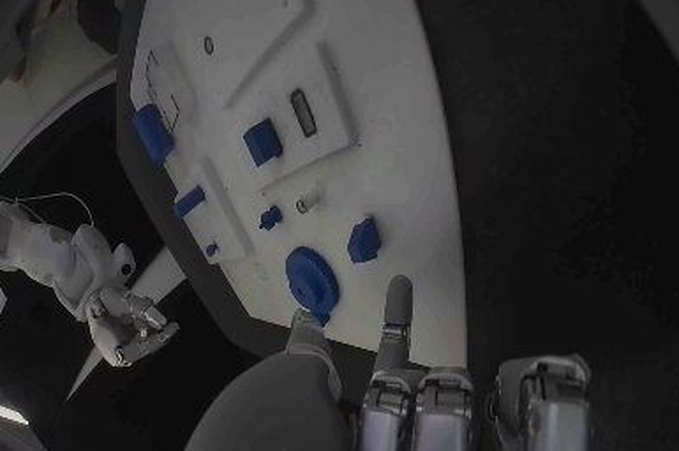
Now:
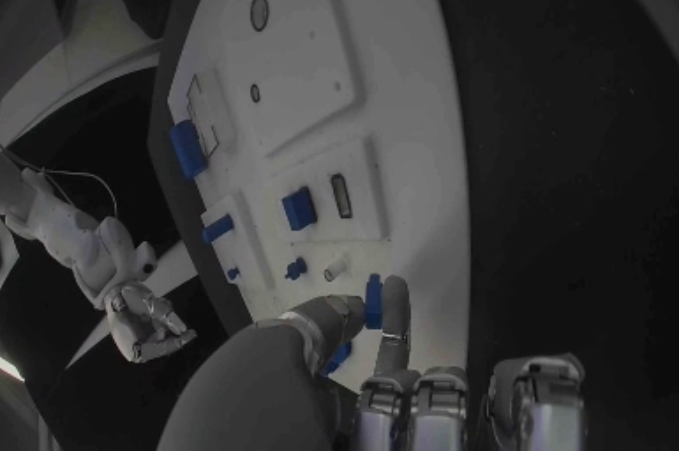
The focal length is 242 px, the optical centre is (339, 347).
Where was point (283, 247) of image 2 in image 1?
[254, 198]
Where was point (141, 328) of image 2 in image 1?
[123, 331]
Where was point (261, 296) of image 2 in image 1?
[242, 266]
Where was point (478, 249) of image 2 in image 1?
[456, 127]
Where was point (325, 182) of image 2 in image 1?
[285, 104]
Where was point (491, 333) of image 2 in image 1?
[485, 224]
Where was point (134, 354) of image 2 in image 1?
[118, 359]
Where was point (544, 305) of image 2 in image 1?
[538, 174]
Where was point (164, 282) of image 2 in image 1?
[154, 293]
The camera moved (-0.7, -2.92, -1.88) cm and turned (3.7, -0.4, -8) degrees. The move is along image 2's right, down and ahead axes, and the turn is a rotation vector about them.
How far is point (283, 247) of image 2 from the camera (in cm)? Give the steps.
In image 1: (254, 198)
Lens distortion: too large to triangulate
Depth by eye ~ 24.8 cm
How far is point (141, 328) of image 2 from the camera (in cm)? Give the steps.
In image 1: (123, 331)
Lens distortion: too large to triangulate
Depth by eye ~ 31.6 cm
